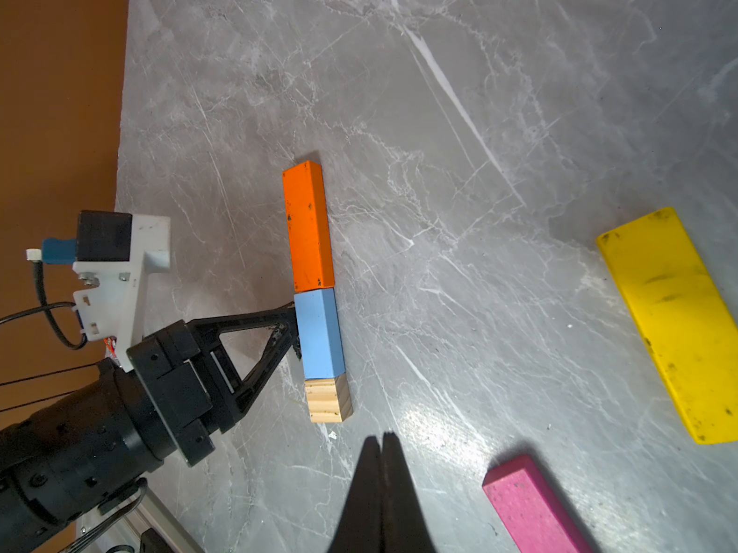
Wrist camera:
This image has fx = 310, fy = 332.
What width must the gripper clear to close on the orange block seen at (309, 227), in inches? 1.2 in
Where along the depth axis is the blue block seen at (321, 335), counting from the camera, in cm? 22.8 cm
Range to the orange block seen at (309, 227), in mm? 231 mm
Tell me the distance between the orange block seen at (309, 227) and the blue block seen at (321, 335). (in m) 0.074 m
